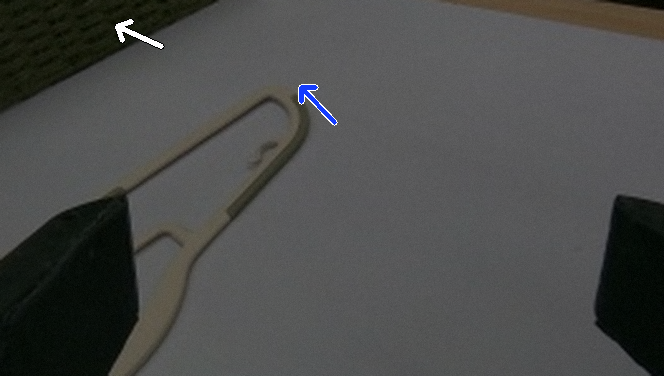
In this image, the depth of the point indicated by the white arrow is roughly 48 cm.
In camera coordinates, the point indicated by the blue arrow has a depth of 40 cm.
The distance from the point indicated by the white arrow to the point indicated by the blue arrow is 20 cm.
